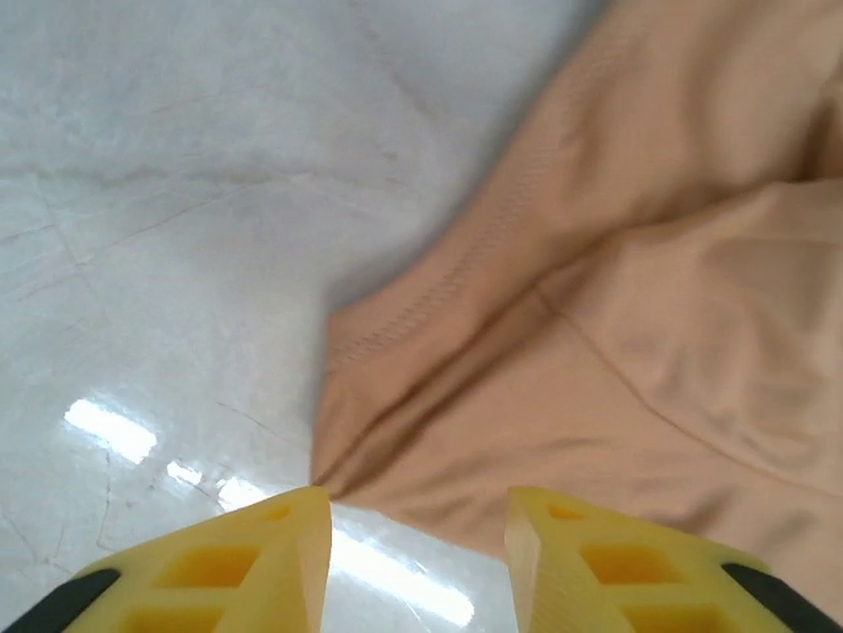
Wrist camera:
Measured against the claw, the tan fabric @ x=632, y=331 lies right.
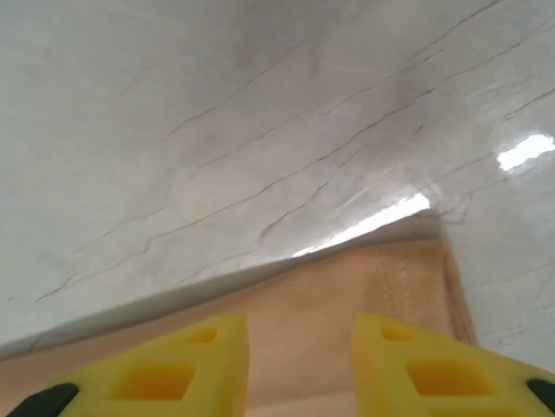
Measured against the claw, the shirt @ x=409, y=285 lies right.
